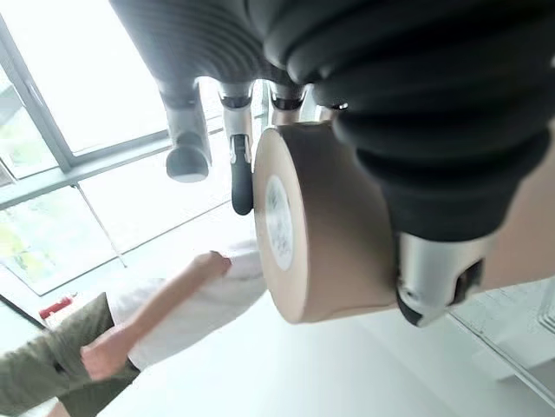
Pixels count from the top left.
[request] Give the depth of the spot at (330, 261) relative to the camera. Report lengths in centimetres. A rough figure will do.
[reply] 9 cm.
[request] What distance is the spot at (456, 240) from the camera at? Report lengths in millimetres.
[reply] 68 mm.
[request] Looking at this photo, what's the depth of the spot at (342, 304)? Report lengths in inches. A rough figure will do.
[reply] 4 in.
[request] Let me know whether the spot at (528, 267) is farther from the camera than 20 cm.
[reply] No.
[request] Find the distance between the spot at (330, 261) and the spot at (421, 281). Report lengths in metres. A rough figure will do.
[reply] 0.03 m.
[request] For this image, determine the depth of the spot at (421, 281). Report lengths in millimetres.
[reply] 80 mm.
